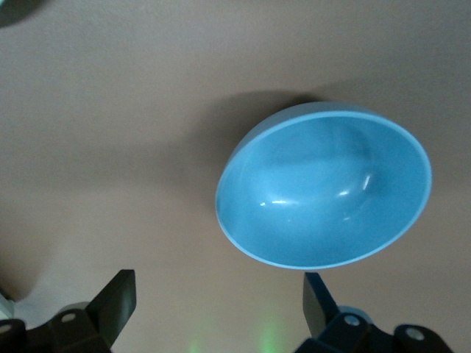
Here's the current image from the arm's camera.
> What's the move from fingertips to the blue bowl at (326, 182), per gripper axis in m?
0.08 m to the right, 0.05 m up and 0.07 m forward
